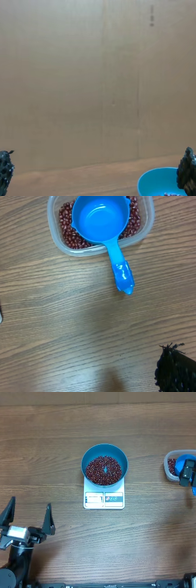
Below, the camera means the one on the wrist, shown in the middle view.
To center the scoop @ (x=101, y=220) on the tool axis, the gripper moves 4.4 centimetres right and 5.9 centimetres up.
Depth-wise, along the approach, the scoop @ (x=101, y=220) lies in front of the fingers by 26.1 centimetres.
